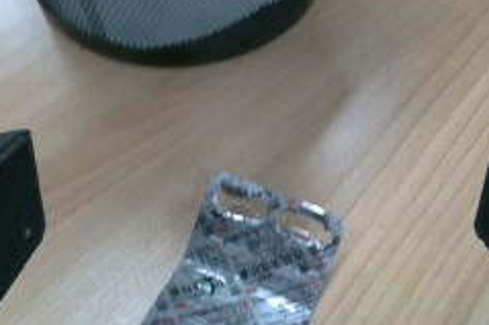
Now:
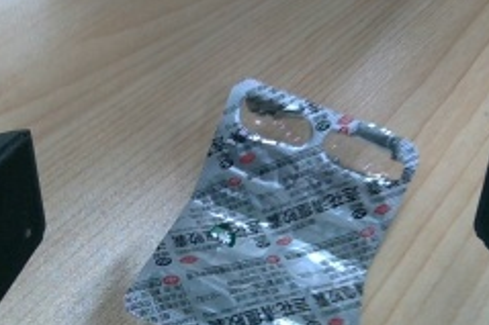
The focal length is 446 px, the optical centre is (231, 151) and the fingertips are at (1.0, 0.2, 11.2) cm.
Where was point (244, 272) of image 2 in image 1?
[220, 314]
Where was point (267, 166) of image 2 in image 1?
[237, 234]
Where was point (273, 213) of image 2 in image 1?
[242, 268]
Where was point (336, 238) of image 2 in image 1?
[288, 287]
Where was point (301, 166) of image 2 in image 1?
[261, 234]
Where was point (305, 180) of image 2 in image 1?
[265, 245]
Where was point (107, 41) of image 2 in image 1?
[119, 134]
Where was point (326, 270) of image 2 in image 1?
[281, 311]
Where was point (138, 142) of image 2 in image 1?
[144, 214]
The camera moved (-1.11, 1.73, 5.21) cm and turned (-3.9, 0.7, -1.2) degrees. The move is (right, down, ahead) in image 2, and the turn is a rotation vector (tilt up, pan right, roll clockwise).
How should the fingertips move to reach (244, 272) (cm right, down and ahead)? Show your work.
Match in image 1: (220, 314)
Lens distortion: small
Without the rotation = (220, 314) rotated by (3.9, -0.7, 1.2) degrees = (212, 280)
Parallax in x = 212 - 244 = -32 px
Pixels from centre = 212 - 231 = -19 px
Depth = (focal length * move right - pixels from centre * move ahead) / parallax = (446 * (-1.11) - (-19) * 5.21) / (-32) = (-495.06 - (-98.99)) / (-32) = -396.07 / (-32) = 12.4 cm
Right of the camera = (x - centre x) * depth / focal length = (244 - 231) * 12.4 / 446 = 0.4 cm
Down from the camera = (y - centre y) * depth / focal length = (272 - 151) * 12.4 / 446 = 3.4 cm
Offset = (right, down, depth) - fingertips = (0.4, 3.4, 12.4) - (1.0, 0.2, 11.2) = (-0.6, 3.2, 1.2) cm
Between the fingers? no
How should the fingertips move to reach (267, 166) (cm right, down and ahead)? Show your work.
Match in image 1: (237, 234)
Lens distortion: small
Without the rotation = (237, 234) rotated by (3.9, -0.7, 1.2) degrees = (230, 203)
Parallax in x = 230 - 267 = -37 px
Pixels from centre = 230 - 231 = -1 px
Depth = (focal length * move right - pixels from centre * move ahead) / parallax = (446 * (-1.11) - (-1) * 5.21) / (-37) = (-495.06 - (-5.21)) / (-37) = -489.85 / (-37) = 13.2 cm
Right of the camera = (x - centre x) * depth / focal length = (267 - 231) * 13.2 / 446 = 1.1 cm
Down from the camera = (y - centre y) * depth / focal length = (166 - 151) * 13.2 / 446 = 0.4 cm
Offset = (right, down, depth) - fingertips = (1.1, 0.4, 13.2) - (1.0, 0.2, 11.2) = (0.1, 0.2, 2.0) cm
Between the fingers? no
